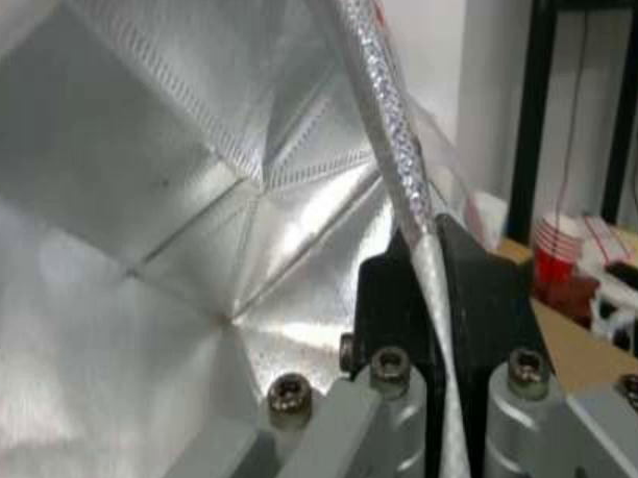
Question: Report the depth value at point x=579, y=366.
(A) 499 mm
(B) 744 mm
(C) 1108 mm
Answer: (B) 744 mm

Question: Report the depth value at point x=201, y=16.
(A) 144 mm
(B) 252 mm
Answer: (B) 252 mm

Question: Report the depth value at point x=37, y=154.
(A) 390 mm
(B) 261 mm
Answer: (B) 261 mm

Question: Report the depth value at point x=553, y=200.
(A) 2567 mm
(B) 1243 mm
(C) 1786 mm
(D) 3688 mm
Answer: (B) 1243 mm

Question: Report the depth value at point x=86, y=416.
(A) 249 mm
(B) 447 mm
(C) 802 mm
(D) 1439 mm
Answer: (A) 249 mm

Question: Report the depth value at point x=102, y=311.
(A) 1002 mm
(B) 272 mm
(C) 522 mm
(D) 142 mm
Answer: (B) 272 mm

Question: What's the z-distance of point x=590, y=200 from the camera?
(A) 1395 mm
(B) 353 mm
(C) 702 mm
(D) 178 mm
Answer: (A) 1395 mm

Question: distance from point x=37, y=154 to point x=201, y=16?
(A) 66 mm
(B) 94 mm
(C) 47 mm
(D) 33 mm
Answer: (B) 94 mm

